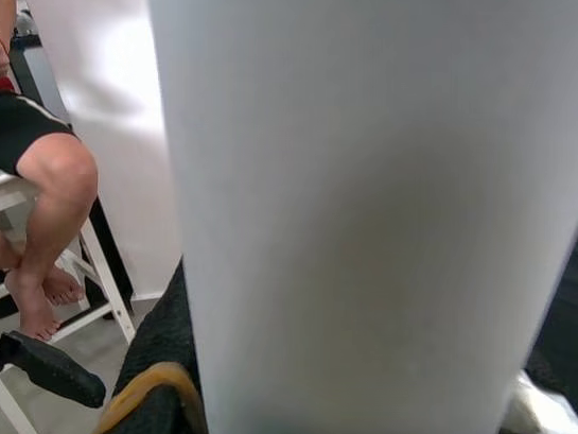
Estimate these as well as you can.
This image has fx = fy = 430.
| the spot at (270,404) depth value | 7 cm |
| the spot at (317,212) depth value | 5 cm |
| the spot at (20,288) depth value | 95 cm |
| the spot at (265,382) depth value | 6 cm |
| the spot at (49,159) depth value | 80 cm |
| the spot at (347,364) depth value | 6 cm |
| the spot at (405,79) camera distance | 5 cm |
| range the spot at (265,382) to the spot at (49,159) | 87 cm |
